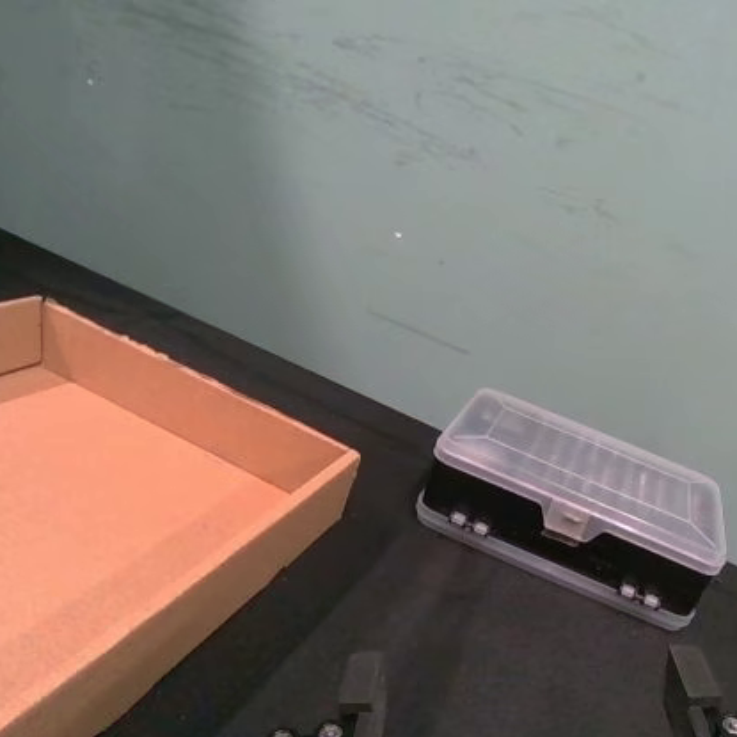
> what length is the box at column 606, row 519
Answer in a sentence.
The real-world length of the box at column 606, row 519 comes to approximately 152 millimeters.
> Along the viewing direction, how far away is the box at column 606, row 519? Answer in a sentence.
The range from the camera to the box at column 606, row 519 is 347 millimeters.
